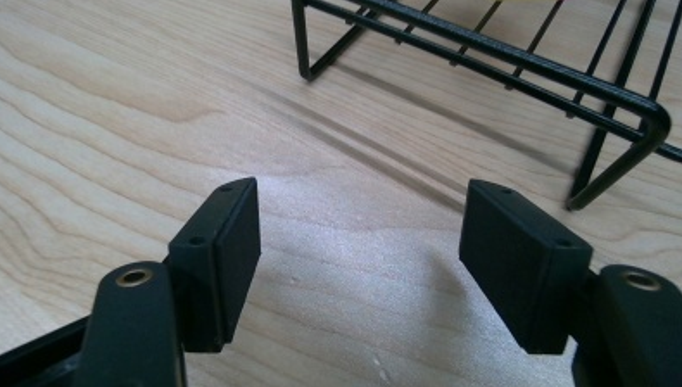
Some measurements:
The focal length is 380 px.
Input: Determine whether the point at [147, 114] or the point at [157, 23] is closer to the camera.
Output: The nearer to the camera, of the point at [147, 114] and the point at [157, 23], is the point at [147, 114].
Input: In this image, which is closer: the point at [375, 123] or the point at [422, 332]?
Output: Weighing the point at [375, 123] against the point at [422, 332] for camera distance, the nearer is the point at [422, 332].
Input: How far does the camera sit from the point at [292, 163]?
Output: The picture puts the point at [292, 163] at a depth of 13.2 centimeters.
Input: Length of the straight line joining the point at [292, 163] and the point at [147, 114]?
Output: The distance from the point at [292, 163] to the point at [147, 114] is 6.2 centimeters.
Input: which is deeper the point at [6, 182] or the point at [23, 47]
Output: Ranking the point at [6, 182] and the point at [23, 47] by depth, the farther comes out as the point at [23, 47].
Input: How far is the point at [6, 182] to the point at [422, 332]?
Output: Measured in 3D, the distance from the point at [6, 182] to the point at [422, 332] is 14.5 centimeters.
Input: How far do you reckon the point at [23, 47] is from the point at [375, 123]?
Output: As the crow flies, the point at [23, 47] to the point at [375, 123] is 16.0 centimeters.
